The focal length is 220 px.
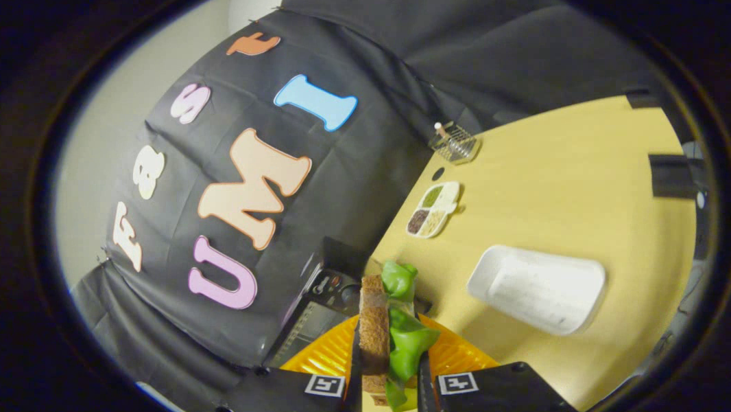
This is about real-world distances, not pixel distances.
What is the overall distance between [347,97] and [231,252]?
0.732 m

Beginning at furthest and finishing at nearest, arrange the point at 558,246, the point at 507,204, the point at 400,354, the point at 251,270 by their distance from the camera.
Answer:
the point at 251,270 → the point at 507,204 → the point at 558,246 → the point at 400,354

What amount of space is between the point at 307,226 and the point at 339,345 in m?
0.646

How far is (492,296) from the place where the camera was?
0.224 m

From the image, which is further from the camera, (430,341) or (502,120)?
(502,120)

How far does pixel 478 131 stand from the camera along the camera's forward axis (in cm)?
81.1

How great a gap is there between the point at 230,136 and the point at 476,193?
0.790 m

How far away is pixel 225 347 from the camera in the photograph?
0.685 m

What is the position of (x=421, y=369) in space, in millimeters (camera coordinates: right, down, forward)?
(20, 73, 63)

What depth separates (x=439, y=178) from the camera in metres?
0.637

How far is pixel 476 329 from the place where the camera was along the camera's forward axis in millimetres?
212

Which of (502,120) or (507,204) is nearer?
(507,204)

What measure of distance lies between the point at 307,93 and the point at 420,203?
581 millimetres

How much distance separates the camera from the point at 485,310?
0.222 metres

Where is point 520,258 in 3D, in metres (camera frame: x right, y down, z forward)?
(0.184, 0.068, 0.215)

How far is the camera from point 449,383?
0.047 metres

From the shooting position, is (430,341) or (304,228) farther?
(304,228)

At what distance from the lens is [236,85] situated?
0.644 metres

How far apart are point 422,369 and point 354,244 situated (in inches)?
26.88

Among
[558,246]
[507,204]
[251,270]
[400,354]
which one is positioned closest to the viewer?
[400,354]

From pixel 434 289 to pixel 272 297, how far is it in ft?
2.060

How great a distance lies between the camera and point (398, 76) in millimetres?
745

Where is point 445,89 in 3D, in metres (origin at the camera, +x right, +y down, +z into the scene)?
(0.304, -0.557, 0.763)
